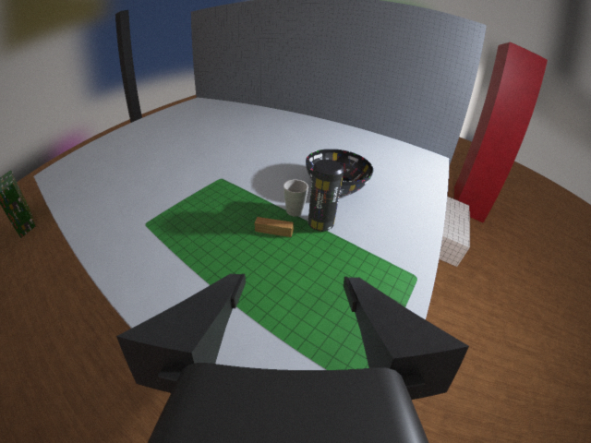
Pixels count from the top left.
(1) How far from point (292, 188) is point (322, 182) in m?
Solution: 0.12 metres
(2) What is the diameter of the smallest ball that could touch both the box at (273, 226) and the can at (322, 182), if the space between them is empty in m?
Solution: 0.03 metres
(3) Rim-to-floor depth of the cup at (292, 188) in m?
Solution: 0.06 metres
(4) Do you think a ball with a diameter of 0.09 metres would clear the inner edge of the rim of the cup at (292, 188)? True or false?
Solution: false
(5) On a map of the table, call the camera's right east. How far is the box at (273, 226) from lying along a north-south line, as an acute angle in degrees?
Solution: 82 deg
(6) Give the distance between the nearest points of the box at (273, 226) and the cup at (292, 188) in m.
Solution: 0.04 metres
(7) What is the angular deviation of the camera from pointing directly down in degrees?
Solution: 49 deg
